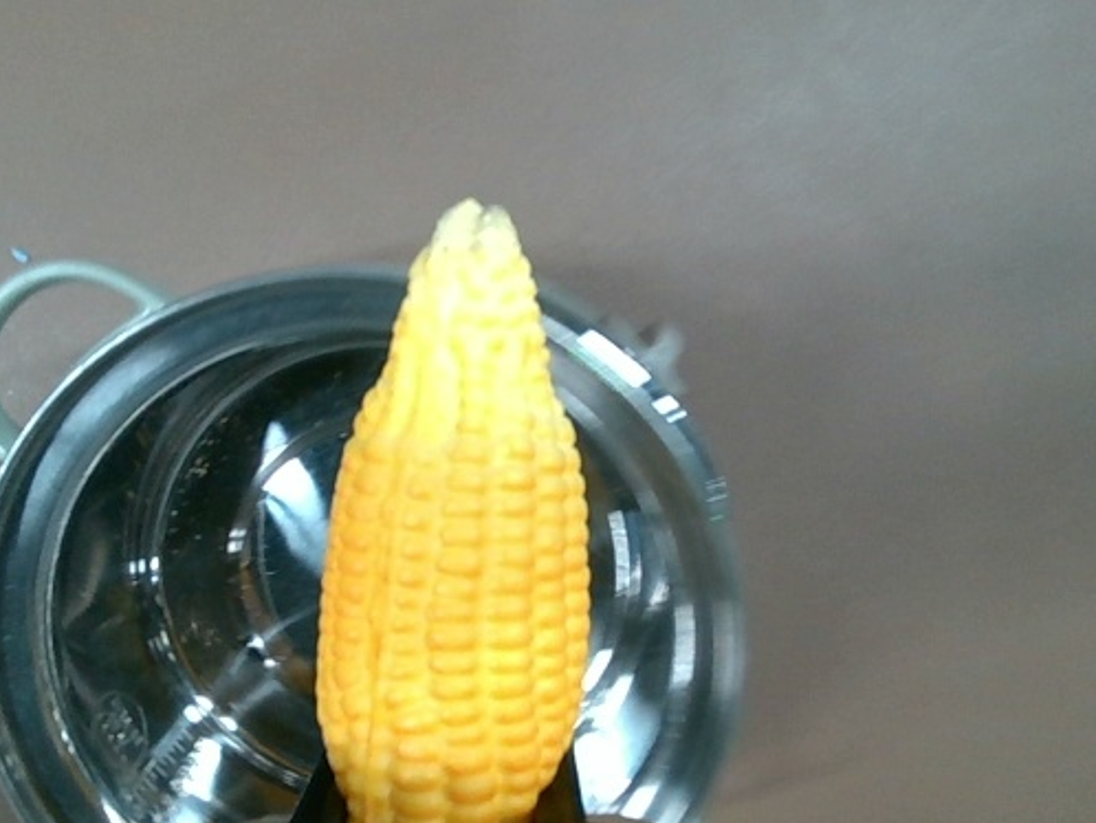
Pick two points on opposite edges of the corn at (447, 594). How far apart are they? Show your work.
Actual size ≈ 4.5 cm
Opposite edges: (323, 589), (589, 601)
Apparent size = √((589 - 323)² + (601 - 589)²) = 266 px
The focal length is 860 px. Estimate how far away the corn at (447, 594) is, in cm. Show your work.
Distance from the camera = focal length × actual size / apparent size = 860 × 4.5 / 266 = 14.5 cm
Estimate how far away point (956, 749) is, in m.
0.395
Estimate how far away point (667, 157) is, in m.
0.351
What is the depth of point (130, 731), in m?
0.300
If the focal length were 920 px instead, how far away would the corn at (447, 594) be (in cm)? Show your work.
Distance from the camera = focal length × actual size / apparent size = 920 × 4.5 / 266 = 15.6 cm
